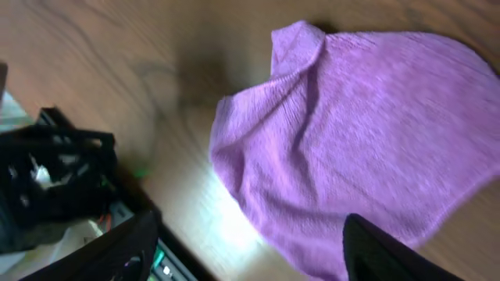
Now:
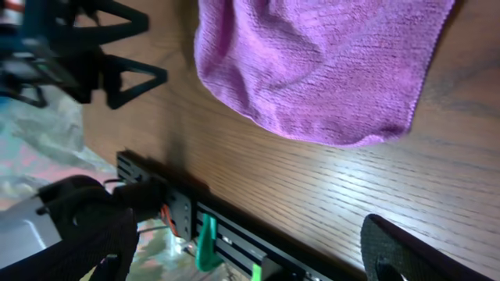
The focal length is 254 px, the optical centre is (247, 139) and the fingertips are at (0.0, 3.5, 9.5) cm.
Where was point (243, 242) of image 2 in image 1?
[181, 277]
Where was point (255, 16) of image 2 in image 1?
[288, 151]
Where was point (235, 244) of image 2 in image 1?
[174, 277]
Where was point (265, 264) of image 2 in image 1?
out of view
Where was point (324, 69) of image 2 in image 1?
[314, 217]
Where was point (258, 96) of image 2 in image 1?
[253, 195]
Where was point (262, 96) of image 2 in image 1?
[256, 198]
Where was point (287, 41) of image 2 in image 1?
[299, 179]
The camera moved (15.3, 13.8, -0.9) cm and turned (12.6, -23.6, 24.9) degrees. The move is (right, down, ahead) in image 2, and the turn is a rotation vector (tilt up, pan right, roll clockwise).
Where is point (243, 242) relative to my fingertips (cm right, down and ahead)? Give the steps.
Match in image 1: (181, 277)
Lens distortion: small
Corrected for the turn = (181, 277) rotated by (-12.6, 23.6, -24.9) degrees = (374, 360)
Parallax in x = 374 − 243 = 131 px
Pixels from centre = 374 − 247 = 127 px
Depth = (focal length × move right − pixels from centre × move ahead) / parallax = (254 × 15.3 − 127 × (-0.9)) / 131 = (3886.2 − (-114.3)) / 131 = 4000.5 / 131 = 30.5 cm
Right of the camera = (x − centre x) × depth / focal length = (243 − 247) × 30.5 / 254 = -0.5 cm
Down from the camera = (y − centre y) × depth / focal length = (242 − 139) × 30.5 / 254 = 12.4 cm
Offset = (right, down, depth) − fingertips = (-0.5, 12.4, 30.5) − (0.0, 3.5, 9.5) = (-0.5, 8.9, 21.0) cm
Between the fingers? no
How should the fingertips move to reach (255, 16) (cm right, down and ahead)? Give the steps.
Match in image 1: (288, 151)
Lens distortion: small
Corrected for the turn = (288, 151) rotated by (-12.6, 23.6, -24.9) degrees = (426, 166)
Parallax in x = 426 − 255 = 171 px
Pixels from centre = 426 − 247 = 179 px
Depth = (focal length × move right − pixels from centre × move ahead) / parallax = (254 × 15.3 − 179 × (-0.9)) / 171 = (3886.2 − (-161.1)) / 171 = 4047.3 / 171 = 23.7 cm
Right of the camera = (x − centre x) × depth / focal length = (255 − 247) × 23.7 / 254 = 0.7 cm
Down from the camera = (y − centre y) × depth / focal length = (16 − 139) × 23.7 / 254 = -11.5 cm
Offset = (right, down, depth) − fingertips = (0.7, -11.5, 23.7) − (0.0, 3.5, 9.5) = (0.7, -15.0, 14.2) cm
Between the fingers? no
